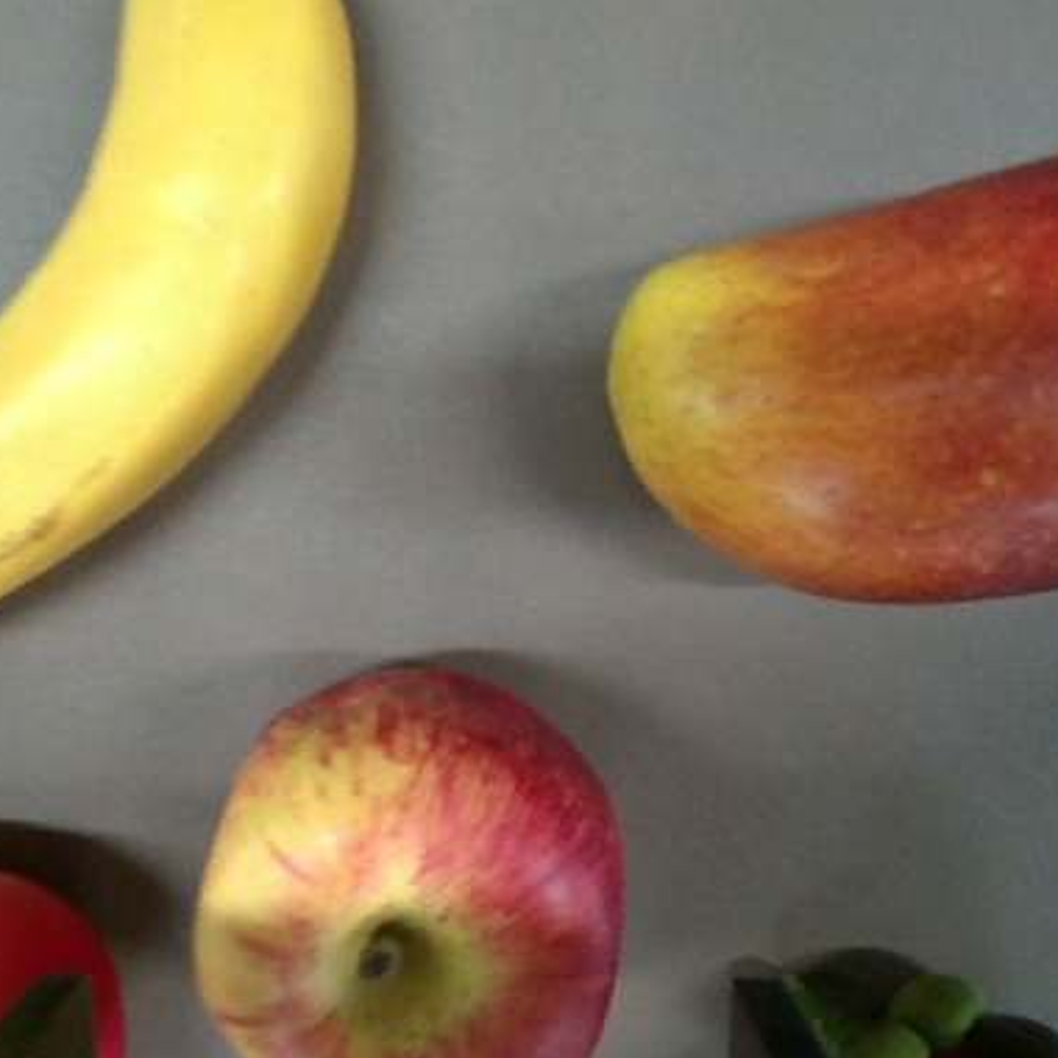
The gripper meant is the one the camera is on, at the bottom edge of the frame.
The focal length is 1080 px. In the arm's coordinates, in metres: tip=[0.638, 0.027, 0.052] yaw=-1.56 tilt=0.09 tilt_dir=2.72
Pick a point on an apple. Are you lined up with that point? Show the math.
Apple: pixel (410, 895)
Spot straight below the gripper: (411, 1037)
Offset right in the picture ≈ 0.001 m
Offset up in the picture ≈ 0.026 m
Picture right, in the arm's axes = (cos(yaw), sin(yaw)) = (cos(-1.56), sin(-1.56)) = (0.011, -1.000)
Picture up, in the arm's axes = (-sin(yaw), cos(yaw)) = (1.000, 0.011)
Move = offset right × picture right + offset up × picture up = 0.001 × (0.011, -1.000) + 0.026 × (1.000, 0.011) = (0.026, -0.001) m
New position = tip + move = (0.638, 0.027) + (0.026, -0.001) = (0.664, 0.026) m
Distance to move = √(0.026² + (-0.001)²) = 0.026 m
Lined up (within 0.02 m)? 0.026 ≥ 0.02, so no
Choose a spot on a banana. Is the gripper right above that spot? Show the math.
Banana: pixel (176, 282)
Spot straight below the gripper: (411, 1037)
Offset right in the picture ≈ -0.036 m
Offset up in the picture ≈ 0.114 m
Picture right, in the arm's axes = (cos(yaw), sin(yaw)) = (cos(-1.56), sin(-1.56)) = (0.011, -1.000)
Picture up, in the arm's axes = (-sin(yaw), cos(yaw)) = (1.000, 0.011)
Move = offset right × picture right + offset up × picture up = -0.036 × (0.011, -1.000) + 0.114 × (1.000, 0.011) = (0.114, 0.037) m
New position = tip + move = (0.638, 0.027) + (0.114, 0.037) = (0.752, 0.064) m
Distance to move = √(0.114² + 0.037²) = 0.120 m
Lined up (within 0.02 m)? 0.120 ≥ 0.02, so no
